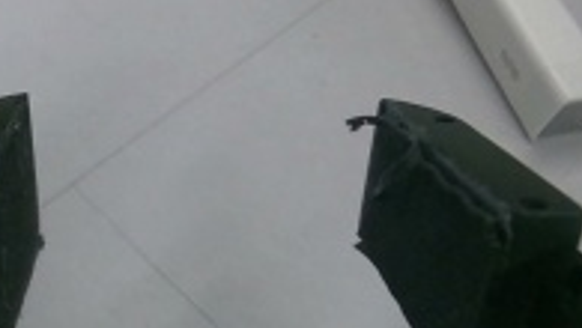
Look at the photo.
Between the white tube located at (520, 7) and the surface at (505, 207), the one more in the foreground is the surface at (505, 207).
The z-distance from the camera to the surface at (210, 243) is 16.8 cm.
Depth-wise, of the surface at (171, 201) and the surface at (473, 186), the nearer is the surface at (473, 186).
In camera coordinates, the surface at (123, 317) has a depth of 15.2 cm.
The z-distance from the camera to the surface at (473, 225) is 9.0 cm.
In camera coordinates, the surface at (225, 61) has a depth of 20.5 cm.
